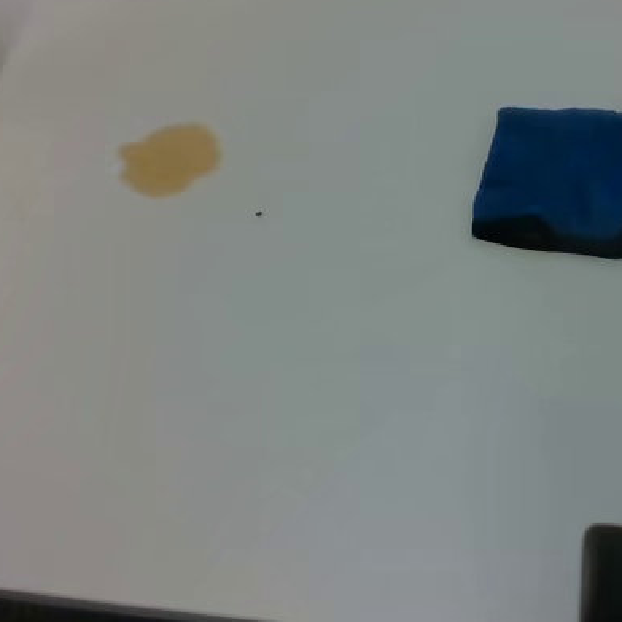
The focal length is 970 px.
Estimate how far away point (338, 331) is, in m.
0.55
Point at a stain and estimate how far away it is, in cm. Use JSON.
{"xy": [172, 159], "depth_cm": 62.1}
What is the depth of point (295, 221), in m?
0.59
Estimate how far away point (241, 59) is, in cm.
66.9
